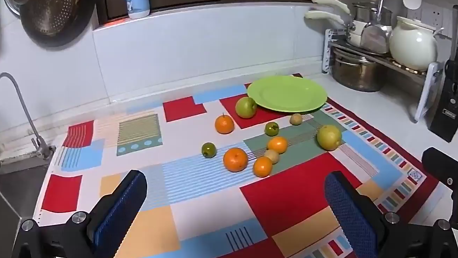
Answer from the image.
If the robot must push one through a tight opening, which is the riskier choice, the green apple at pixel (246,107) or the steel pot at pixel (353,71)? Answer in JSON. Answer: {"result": "the steel pot"}
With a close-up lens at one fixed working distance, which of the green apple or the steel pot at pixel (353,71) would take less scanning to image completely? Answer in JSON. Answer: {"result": "the green apple"}
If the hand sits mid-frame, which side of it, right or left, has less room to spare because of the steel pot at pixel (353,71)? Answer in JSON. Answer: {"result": "right"}
